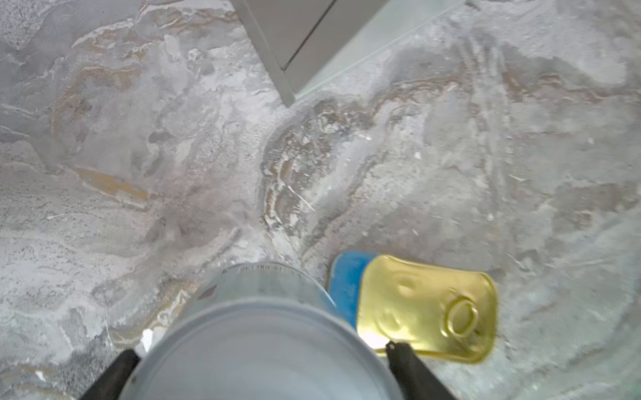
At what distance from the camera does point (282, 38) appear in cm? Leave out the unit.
19
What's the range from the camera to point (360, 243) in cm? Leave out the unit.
26
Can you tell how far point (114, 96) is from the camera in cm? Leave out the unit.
18
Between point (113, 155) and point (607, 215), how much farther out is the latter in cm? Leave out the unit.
18
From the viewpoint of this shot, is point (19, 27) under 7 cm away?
No
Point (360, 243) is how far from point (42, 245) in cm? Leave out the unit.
22
